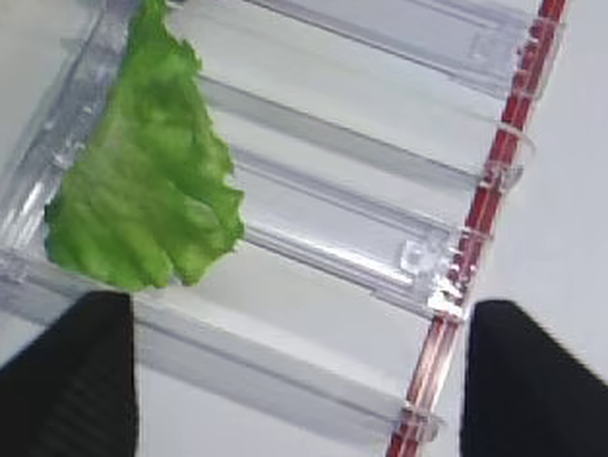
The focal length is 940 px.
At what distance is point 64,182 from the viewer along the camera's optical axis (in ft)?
1.13

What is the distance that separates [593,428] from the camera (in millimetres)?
87

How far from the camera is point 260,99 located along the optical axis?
1.298 feet

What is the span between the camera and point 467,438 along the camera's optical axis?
120mm

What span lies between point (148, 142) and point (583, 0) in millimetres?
219

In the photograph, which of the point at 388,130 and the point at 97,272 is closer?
the point at 97,272

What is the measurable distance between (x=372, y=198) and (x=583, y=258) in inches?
3.47

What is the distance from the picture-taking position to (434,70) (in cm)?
40.3

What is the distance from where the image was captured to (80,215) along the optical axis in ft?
1.13

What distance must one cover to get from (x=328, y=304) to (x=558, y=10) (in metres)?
0.17

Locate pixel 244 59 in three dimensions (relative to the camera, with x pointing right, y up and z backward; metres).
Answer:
(-0.025, 0.073, -0.400)

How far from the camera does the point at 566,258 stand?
1.257 ft

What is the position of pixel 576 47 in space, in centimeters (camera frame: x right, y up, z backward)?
(11.9, 7.9, -40.9)

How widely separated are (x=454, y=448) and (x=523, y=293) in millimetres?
66

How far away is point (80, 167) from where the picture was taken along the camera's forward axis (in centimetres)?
33.6

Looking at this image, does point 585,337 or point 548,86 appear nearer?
point 585,337

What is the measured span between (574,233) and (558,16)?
0.10 meters

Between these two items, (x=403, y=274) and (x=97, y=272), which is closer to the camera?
(x=97, y=272)

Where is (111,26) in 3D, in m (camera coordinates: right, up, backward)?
(-0.083, 0.087, -0.401)

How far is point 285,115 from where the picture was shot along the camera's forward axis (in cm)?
39.4

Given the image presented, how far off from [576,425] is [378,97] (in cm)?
31.9
